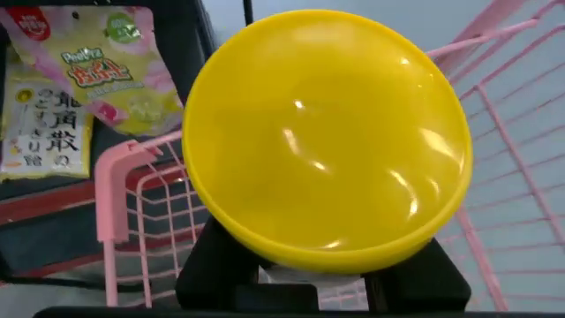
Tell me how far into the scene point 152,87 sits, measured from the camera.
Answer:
~40.6 centimetres
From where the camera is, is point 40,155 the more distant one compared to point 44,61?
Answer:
yep
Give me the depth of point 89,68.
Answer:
~37.3 centimetres
